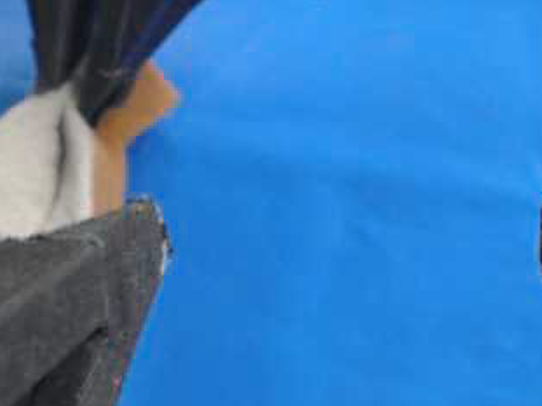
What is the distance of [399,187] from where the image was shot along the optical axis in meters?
0.422

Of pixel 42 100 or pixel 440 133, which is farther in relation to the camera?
pixel 440 133

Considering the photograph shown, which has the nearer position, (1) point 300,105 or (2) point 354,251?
(2) point 354,251

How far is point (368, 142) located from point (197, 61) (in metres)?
0.079

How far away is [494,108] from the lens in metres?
0.454

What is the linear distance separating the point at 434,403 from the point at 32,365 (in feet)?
0.856

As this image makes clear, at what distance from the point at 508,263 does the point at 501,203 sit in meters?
0.029

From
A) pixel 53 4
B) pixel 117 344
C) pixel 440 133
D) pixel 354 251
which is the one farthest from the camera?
pixel 440 133

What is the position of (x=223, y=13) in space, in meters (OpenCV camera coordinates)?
(-0.020, -0.082, 0.477)

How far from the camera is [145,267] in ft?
0.522

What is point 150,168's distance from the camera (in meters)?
0.417

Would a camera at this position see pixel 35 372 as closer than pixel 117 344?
Yes

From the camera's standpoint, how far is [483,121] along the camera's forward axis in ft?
1.474

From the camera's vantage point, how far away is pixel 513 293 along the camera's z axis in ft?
1.294

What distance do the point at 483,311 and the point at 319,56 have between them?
0.137 m

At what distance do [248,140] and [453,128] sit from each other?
0.084m

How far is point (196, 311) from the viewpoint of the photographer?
0.378 m

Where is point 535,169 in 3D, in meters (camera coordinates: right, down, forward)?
(0.105, -0.013, 0.434)

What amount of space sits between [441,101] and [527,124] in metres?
0.036

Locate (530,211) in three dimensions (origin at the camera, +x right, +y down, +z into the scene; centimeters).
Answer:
(9.9, 0.3, 42.0)

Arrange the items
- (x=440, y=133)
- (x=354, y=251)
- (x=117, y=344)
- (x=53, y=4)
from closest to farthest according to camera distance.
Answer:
1. (x=117, y=344)
2. (x=53, y=4)
3. (x=354, y=251)
4. (x=440, y=133)

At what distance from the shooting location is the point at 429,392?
365mm

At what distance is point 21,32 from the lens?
457mm
